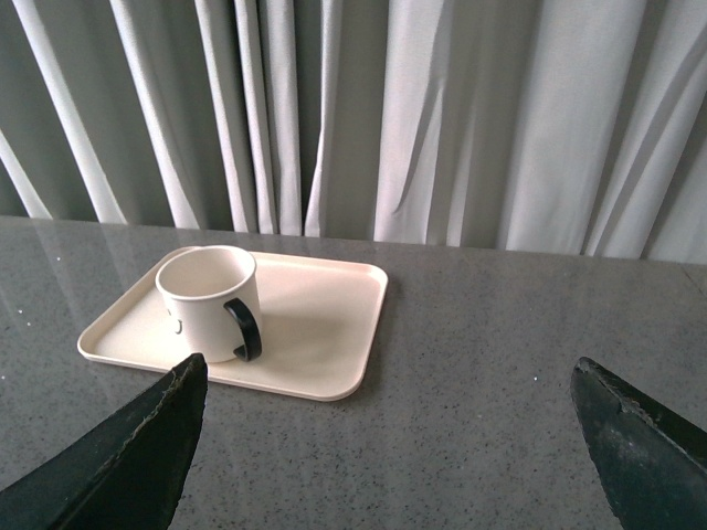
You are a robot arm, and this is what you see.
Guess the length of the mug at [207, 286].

11.7 centimetres

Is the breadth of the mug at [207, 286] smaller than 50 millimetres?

no

